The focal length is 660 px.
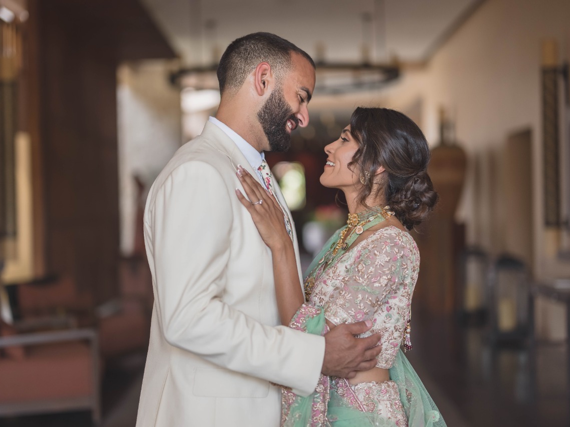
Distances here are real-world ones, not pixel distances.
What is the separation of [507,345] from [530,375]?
4.38 ft

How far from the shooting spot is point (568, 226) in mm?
5693

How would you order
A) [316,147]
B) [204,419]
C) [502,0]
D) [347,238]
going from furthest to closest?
[316,147], [502,0], [347,238], [204,419]

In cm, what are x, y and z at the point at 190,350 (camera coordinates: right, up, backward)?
(-22, -32, -153)

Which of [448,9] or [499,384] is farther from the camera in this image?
[448,9]

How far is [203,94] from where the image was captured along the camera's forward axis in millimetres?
15769

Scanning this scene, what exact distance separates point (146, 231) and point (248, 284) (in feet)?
1.08

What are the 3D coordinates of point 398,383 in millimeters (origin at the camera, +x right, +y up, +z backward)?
(347, -520, -2013)

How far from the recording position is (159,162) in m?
11.9

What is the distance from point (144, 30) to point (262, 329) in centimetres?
733

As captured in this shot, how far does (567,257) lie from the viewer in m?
5.63

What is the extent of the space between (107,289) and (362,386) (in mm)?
7304

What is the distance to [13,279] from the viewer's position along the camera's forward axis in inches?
281

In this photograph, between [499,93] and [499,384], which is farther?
[499,93]

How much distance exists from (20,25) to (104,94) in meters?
1.85

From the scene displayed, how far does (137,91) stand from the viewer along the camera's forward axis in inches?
463

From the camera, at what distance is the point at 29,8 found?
644 centimetres

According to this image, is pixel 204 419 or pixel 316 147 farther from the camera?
pixel 316 147

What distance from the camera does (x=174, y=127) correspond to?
12500 mm

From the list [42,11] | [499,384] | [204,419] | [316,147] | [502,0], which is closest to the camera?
[204,419]

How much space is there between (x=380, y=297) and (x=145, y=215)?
685mm

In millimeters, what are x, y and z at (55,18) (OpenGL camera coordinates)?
(-2499, 2128, -7101)

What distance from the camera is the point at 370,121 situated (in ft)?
6.80
